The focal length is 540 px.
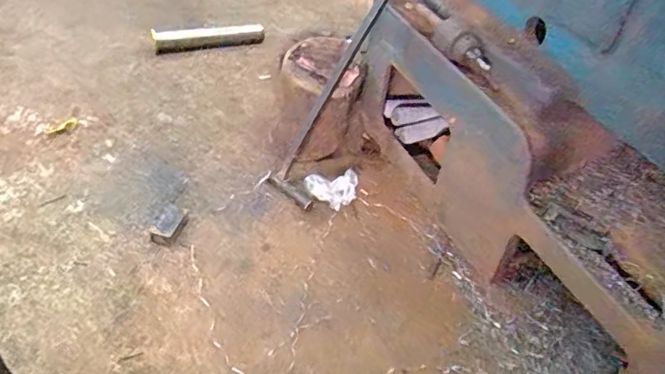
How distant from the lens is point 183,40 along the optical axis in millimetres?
1870

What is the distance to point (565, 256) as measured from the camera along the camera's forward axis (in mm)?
1074

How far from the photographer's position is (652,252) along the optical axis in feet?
3.471

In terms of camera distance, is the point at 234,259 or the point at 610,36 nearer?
the point at 610,36

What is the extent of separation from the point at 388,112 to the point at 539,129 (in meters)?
0.496

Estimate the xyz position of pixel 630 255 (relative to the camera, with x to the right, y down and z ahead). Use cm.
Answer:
(59.7, 13.7, 107.5)

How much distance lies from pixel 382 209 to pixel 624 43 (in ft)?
2.212

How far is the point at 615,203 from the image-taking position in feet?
3.670

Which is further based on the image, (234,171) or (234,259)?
(234,171)

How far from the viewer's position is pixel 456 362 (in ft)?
3.694

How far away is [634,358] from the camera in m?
1.002

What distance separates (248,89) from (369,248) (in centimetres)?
70.0

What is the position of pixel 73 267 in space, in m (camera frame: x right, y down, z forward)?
(-0.589, 0.183, 1.222)

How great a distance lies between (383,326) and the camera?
3.901 feet

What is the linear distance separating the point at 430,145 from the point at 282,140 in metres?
0.405

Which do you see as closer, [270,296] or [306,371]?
[306,371]

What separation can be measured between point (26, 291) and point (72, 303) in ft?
0.344

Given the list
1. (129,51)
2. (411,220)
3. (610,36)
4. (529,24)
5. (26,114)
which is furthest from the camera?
(129,51)

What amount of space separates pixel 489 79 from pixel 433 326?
1.865 feet

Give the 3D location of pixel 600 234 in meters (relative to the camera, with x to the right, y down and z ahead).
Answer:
(0.554, 0.099, 1.113)

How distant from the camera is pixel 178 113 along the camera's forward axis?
1.645 m

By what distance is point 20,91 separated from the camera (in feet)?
5.378

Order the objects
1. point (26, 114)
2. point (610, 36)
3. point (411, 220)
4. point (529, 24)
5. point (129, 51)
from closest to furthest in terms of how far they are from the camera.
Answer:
point (610, 36)
point (529, 24)
point (411, 220)
point (26, 114)
point (129, 51)
